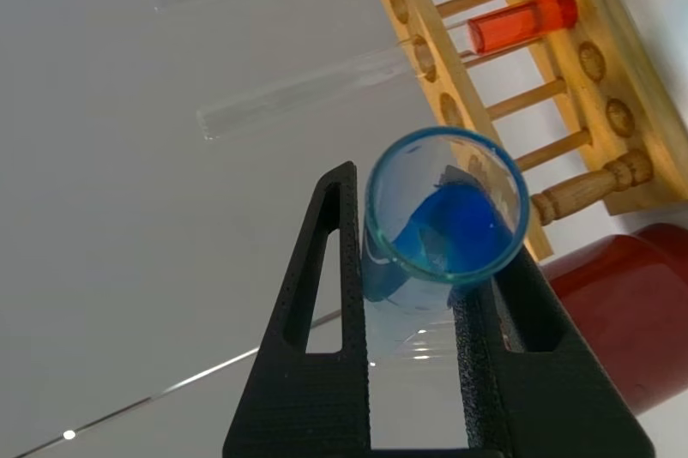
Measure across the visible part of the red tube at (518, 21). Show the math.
Physical size ≈ 5.2 cm
Edges: (471, 37), (575, 3)
Apparent size = √((575 − 471)² + (37 − 3)²) = 109 px
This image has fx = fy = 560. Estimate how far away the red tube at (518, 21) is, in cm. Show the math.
Distance from the camera = focal length × physical size / apparent size = 560 × 5.2 / 109 = 26.7 cm
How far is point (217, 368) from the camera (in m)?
0.42
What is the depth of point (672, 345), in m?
0.24
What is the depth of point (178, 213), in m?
0.43
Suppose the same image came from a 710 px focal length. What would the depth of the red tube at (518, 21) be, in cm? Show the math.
Distance from the camera = focal length × physical size / apparent size = 710 × 5.2 / 109 = 33.9 cm
